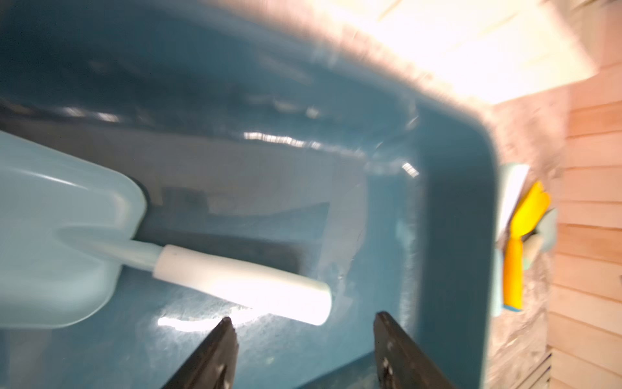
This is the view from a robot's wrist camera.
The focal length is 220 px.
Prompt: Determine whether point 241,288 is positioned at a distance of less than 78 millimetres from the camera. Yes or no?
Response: no

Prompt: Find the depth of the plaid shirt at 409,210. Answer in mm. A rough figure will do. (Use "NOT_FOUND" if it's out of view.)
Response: NOT_FOUND

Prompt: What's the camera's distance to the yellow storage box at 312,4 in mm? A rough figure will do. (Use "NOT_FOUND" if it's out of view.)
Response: NOT_FOUND

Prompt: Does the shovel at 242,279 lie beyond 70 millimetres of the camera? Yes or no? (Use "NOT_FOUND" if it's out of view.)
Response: yes

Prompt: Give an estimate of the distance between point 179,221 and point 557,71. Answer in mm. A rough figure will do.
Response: 352 millimetres

